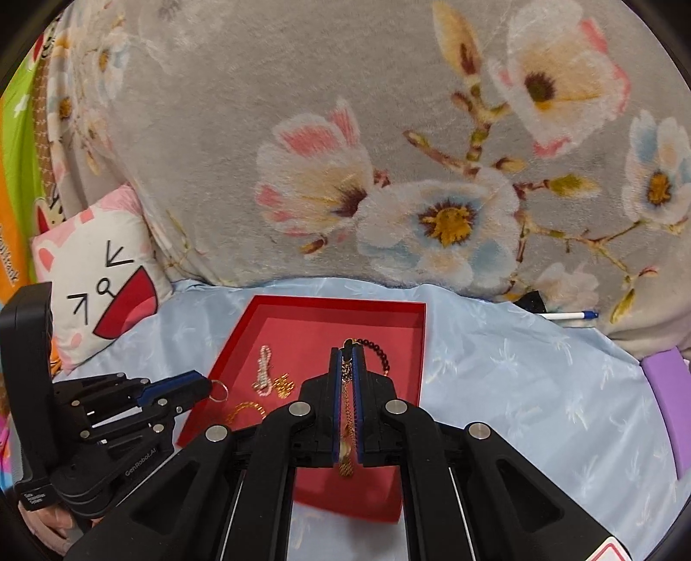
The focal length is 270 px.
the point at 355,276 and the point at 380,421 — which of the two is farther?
the point at 355,276

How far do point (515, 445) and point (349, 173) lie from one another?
35.9cm

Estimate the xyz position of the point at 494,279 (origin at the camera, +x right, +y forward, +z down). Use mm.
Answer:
(214, 346, -16)

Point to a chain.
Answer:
(347, 389)

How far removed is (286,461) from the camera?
56 mm

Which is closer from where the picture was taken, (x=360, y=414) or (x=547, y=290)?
(x=360, y=414)

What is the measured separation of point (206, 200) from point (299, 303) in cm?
23.3

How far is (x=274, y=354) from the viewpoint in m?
0.351

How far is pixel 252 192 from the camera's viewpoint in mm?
347

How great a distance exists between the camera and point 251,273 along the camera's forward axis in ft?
1.608

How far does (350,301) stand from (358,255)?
8.6cm

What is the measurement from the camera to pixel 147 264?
18.67 inches

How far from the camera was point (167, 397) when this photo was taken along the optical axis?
0.451 ft

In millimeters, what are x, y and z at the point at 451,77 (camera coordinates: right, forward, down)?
(95, 173, -195)

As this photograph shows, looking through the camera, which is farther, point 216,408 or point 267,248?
point 267,248

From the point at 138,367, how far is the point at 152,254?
0.289 meters

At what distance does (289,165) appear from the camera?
0.983 feet

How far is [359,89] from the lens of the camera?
0.688ft
